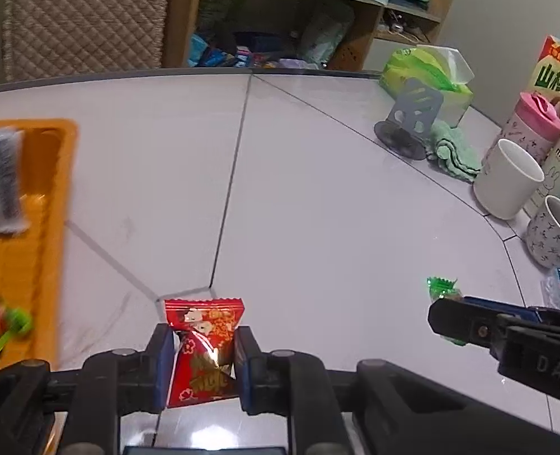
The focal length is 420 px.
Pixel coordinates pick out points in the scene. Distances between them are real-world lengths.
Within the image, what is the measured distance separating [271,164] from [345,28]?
3.247 ft

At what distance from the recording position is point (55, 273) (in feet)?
0.714

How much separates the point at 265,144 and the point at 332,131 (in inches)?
4.48

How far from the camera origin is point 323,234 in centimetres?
40.8

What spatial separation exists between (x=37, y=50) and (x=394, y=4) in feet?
3.512

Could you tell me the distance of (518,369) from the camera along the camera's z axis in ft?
0.456

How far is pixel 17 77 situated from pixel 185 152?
810mm

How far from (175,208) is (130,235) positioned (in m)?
0.054

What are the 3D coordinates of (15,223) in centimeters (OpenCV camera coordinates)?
(-21.2, -0.4, 28.9)

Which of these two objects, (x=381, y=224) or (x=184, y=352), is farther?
(x=381, y=224)

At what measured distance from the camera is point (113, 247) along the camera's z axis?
324 mm

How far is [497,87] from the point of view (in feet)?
3.873

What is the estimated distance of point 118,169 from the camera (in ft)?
1.269

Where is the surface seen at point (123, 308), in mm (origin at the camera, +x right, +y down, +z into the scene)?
(-115, 61, 291)

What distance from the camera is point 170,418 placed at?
0.247m

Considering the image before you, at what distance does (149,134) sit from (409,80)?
0.358 meters

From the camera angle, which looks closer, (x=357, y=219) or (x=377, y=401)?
(x=377, y=401)

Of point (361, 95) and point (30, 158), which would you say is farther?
point (361, 95)

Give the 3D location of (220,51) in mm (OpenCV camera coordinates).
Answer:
(-156, -501, 1105)

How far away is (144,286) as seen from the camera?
0.309 meters

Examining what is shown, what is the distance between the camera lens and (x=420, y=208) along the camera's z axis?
0.492 m

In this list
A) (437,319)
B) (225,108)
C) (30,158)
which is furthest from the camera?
(225,108)

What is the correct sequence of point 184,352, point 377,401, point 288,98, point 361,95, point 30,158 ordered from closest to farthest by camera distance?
point 377,401 → point 184,352 → point 30,158 → point 288,98 → point 361,95
